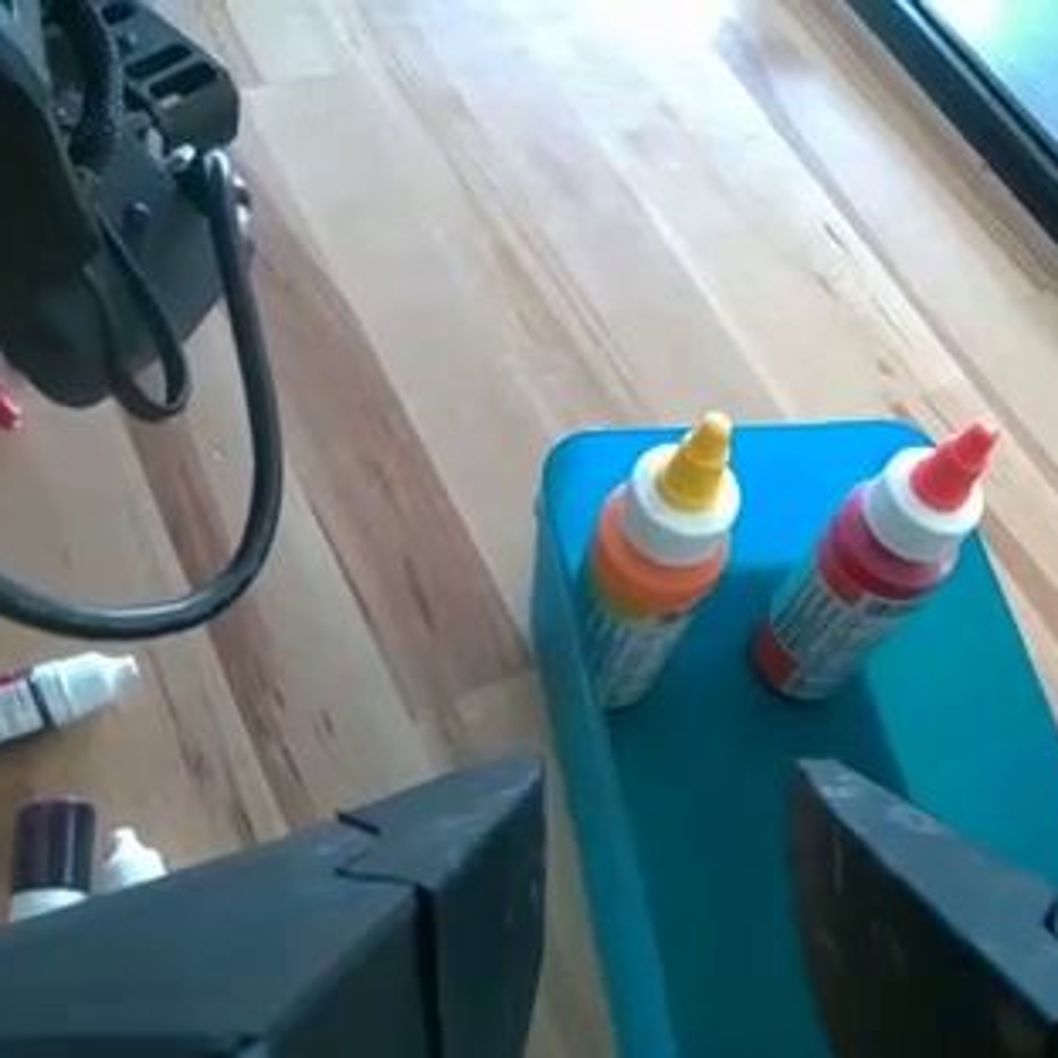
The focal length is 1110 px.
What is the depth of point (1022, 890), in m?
0.075
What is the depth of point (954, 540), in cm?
28.6
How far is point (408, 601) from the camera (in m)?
0.347
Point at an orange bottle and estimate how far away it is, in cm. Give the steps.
Pixel: (659, 557)
Endpoints: (596, 544), (721, 575)
Apparent size = √((721 - 596)² + (575 - 544)²) = 129 px
Actual size ≈ 3.2 cm
Distance = focal length · actual size / apparent size = 1110 · 3.2 / 129 = 27.5 cm
